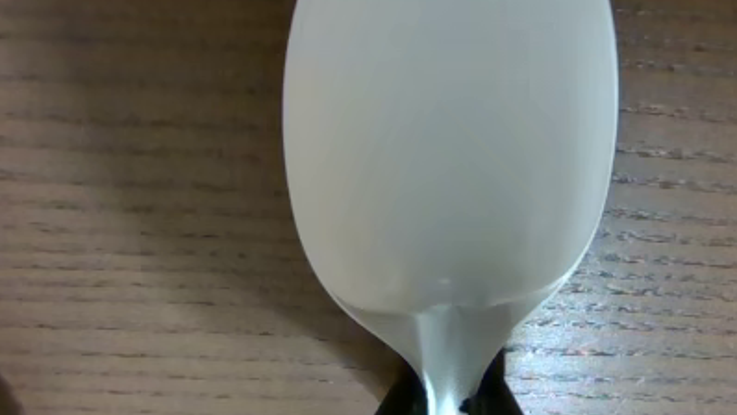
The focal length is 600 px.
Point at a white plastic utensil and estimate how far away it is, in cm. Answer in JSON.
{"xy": [450, 67], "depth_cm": 6.2}
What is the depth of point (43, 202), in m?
0.074
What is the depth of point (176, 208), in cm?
7.5
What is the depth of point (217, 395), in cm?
9.4
